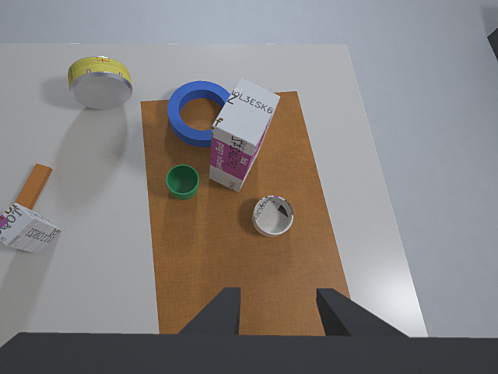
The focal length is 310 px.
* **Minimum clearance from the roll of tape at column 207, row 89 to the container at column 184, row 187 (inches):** 2
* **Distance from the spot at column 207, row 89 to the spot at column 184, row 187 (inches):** 7
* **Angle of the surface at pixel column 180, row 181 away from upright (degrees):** 90
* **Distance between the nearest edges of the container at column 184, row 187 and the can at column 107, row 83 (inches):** 5
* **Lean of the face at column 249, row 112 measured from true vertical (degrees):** 90
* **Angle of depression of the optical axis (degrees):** 69
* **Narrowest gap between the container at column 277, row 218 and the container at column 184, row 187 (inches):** 3
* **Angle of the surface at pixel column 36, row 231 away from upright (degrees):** 0
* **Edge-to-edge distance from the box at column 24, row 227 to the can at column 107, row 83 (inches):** 7
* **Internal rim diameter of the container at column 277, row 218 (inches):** 2
